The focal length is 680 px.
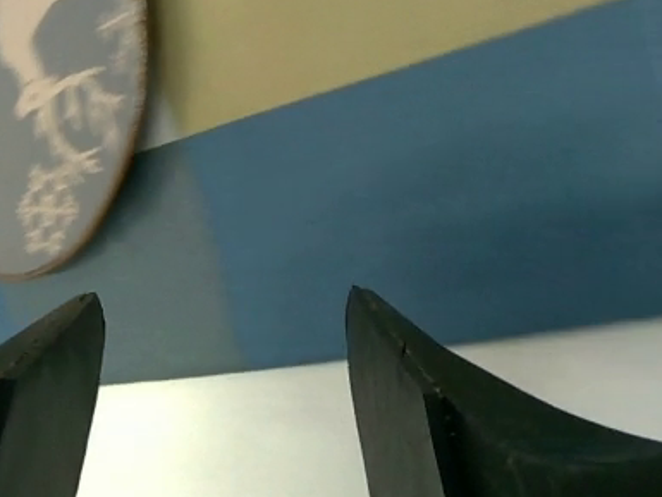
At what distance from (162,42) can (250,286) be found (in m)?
0.10

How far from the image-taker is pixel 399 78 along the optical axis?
21.5cm

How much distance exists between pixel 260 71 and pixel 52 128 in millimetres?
105

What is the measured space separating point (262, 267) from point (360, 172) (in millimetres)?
55

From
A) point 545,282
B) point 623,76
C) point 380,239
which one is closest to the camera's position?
point 623,76

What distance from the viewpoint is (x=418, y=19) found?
0.21 meters

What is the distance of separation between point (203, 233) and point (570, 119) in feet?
0.45

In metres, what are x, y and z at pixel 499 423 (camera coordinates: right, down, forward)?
(0.019, 0.020, 0.081)

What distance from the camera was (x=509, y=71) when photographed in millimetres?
201

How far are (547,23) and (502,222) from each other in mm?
58

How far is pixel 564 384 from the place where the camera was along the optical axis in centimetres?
21.7

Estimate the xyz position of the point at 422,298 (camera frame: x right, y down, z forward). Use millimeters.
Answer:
(29, 16, 230)

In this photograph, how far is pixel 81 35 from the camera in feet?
0.85

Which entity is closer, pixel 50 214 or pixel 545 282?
pixel 545 282

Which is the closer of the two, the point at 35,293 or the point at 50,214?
the point at 50,214

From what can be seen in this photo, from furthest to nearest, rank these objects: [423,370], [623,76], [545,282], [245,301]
[245,301] > [545,282] > [623,76] > [423,370]

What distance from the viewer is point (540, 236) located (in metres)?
0.21

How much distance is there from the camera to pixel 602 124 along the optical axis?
194 millimetres

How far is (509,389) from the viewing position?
0.314 ft

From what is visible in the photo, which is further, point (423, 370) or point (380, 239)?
point (380, 239)

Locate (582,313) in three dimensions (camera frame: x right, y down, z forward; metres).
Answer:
(0.073, 0.019, 0.209)

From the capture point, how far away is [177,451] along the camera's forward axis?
0.30m

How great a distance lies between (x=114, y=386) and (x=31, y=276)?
64 mm
